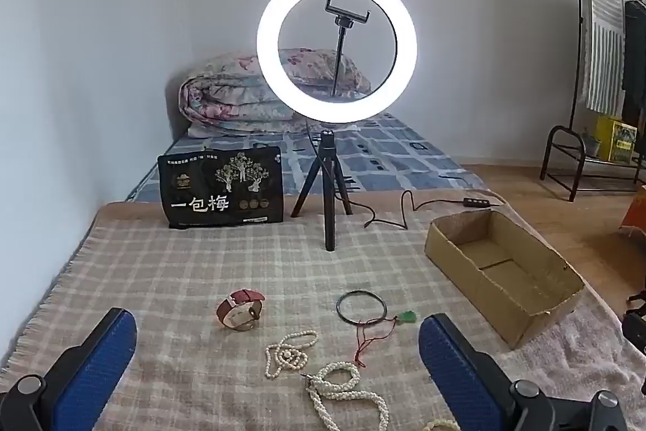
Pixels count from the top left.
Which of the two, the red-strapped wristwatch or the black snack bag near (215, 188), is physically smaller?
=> The red-strapped wristwatch.
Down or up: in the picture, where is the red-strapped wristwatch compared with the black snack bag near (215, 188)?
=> Down.
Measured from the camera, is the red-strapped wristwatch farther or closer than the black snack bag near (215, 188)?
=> Closer.
